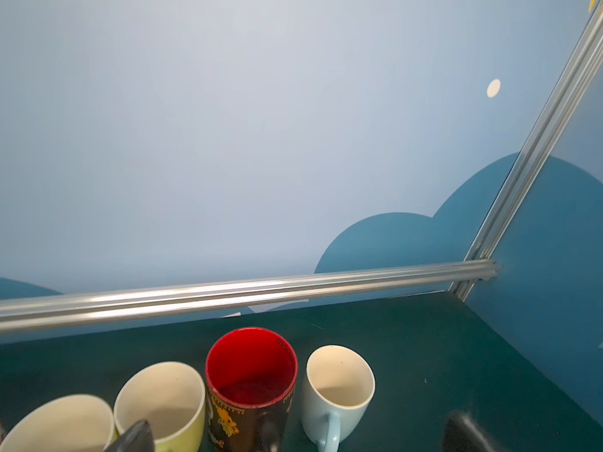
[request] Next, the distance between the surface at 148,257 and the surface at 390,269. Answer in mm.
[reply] It's about 438 millimetres.
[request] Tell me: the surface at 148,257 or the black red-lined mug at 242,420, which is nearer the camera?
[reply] It's the black red-lined mug at 242,420.
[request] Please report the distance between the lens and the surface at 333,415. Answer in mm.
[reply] Roughly 279 millimetres from the viewpoint.
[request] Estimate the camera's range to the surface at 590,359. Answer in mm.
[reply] About 499 millimetres from the camera.
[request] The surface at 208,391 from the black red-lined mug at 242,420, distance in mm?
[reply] Roughly 43 millimetres.
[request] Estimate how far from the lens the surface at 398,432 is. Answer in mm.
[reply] 376 millimetres.
